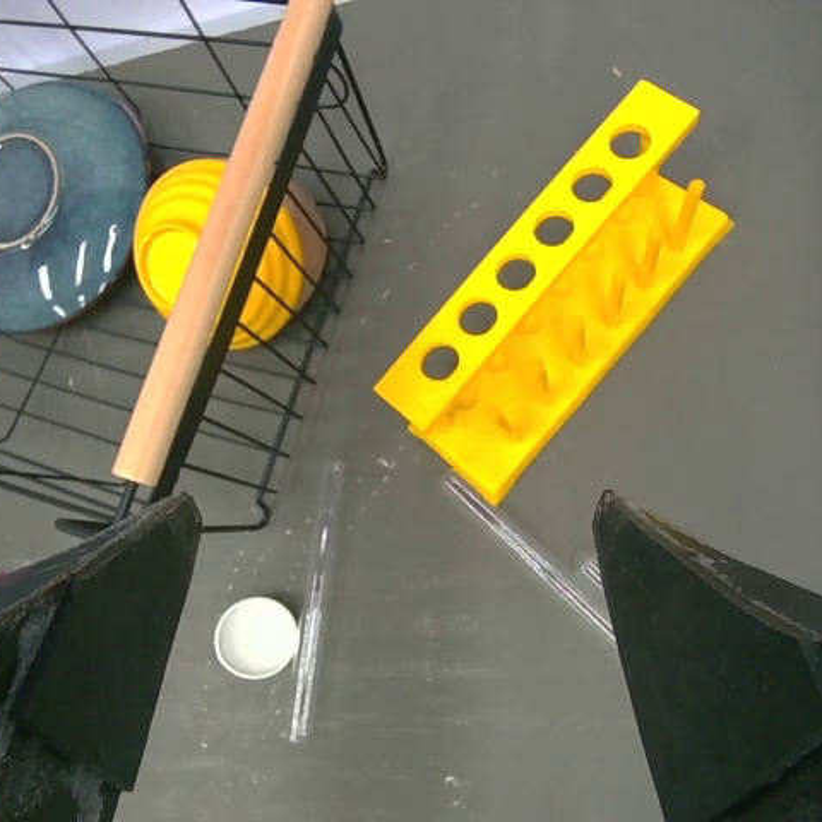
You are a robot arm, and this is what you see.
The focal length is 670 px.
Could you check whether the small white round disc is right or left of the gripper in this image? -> left
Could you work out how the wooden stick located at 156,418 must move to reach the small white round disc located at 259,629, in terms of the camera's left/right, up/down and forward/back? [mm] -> right by 6 millimeters, down by 137 millimeters, forward by 158 millimeters
